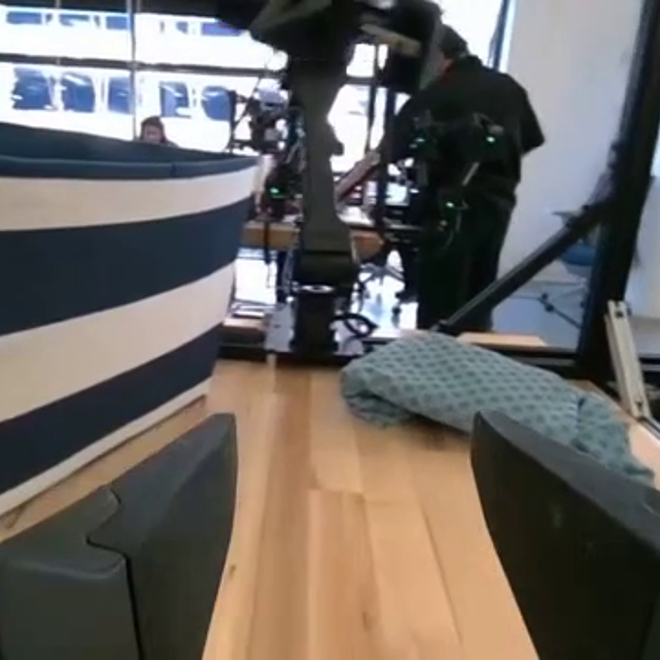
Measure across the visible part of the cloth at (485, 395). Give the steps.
True span ≈ 28.5 cm
Edges: (348, 367), (626, 425)
Span in the image = √((626 - 348)² + (425 - 367)²) = 284 px
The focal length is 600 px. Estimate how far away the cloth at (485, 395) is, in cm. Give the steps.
Distance = focal length · true span / span in the image = 600 · 28.5 / 284 = 60.2 cm
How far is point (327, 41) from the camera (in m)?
0.418
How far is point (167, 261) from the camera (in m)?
0.483
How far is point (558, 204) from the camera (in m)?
4.229
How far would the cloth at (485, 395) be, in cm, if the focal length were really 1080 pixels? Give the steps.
Distance = focal length · true span / span in the image = 1080 · 28.5 / 284 = 108.4 cm
